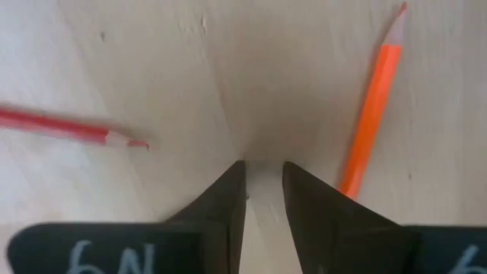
**Question:** If someone slid the orange pencil seen at (371, 114) farther out on the gripper's same side, would it move left or right as seen by the camera?
(1) left (2) right
**Answer:** 2

**Question:** Which side of the frame, left or right, would you cut away to lose the red pencil seen at (68, 126) while keeping the orange pencil seen at (371, 114)?
(1) left (2) right
**Answer:** 1

**Question:** Dragging the red pencil seen at (68, 126) to the left in the image: away from the centre or toward the centre?
(1) toward the centre (2) away from the centre
**Answer:** 2

